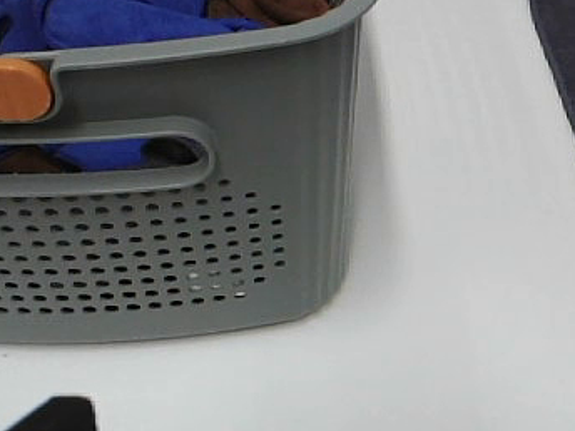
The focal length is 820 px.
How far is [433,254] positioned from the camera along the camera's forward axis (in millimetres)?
465

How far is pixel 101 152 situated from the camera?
42.4 cm

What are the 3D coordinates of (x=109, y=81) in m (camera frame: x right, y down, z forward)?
(-0.061, -0.046, 0.293)

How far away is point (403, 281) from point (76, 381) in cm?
17.8

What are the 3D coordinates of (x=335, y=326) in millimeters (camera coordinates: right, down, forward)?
(25, 59, 434)

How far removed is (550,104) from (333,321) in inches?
9.23

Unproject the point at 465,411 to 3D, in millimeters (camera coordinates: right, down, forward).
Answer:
(87, 96, 397)

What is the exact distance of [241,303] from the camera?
412 millimetres

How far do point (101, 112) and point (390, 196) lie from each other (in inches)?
9.24

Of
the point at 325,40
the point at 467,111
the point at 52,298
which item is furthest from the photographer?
the point at 467,111

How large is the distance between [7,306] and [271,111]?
17.5 centimetres

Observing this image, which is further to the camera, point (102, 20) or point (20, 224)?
point (102, 20)

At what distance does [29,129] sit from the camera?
1.007 ft

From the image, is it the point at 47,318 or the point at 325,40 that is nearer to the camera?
the point at 325,40

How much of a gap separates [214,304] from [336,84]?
14.2cm

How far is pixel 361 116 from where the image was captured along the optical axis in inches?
21.69

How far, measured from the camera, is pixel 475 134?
534mm

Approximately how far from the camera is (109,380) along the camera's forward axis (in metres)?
0.420

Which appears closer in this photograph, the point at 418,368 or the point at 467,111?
the point at 418,368

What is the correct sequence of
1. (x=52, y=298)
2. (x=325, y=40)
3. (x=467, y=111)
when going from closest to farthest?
1. (x=325, y=40)
2. (x=52, y=298)
3. (x=467, y=111)

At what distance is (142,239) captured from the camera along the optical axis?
14.45 inches

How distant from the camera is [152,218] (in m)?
0.355

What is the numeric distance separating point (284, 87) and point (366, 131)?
0.240 meters
